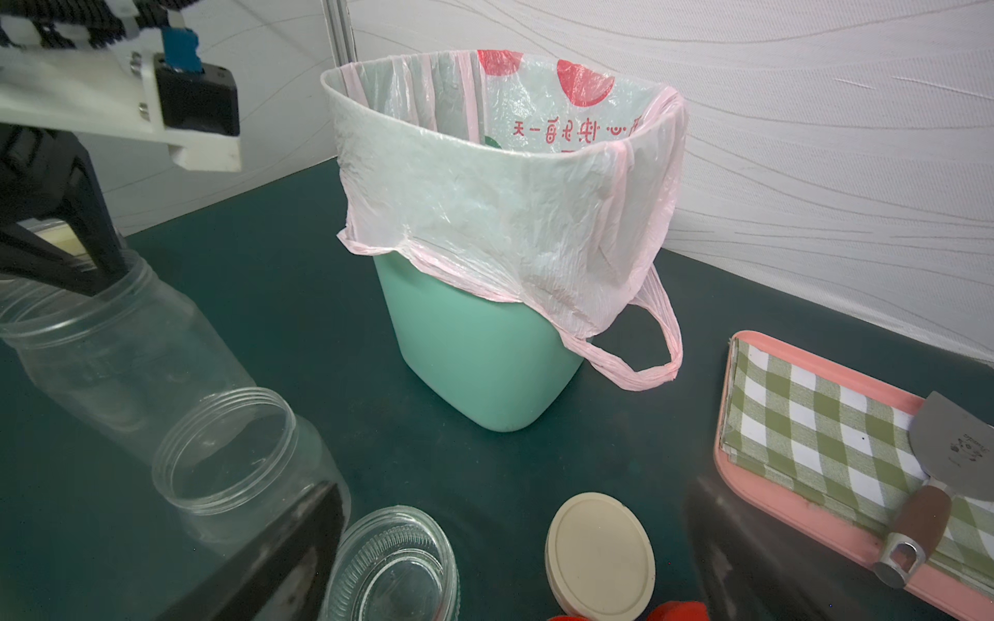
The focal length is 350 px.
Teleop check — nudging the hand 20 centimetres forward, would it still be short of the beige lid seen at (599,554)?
no
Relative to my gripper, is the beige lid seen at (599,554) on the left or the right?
Right, judging by the image.
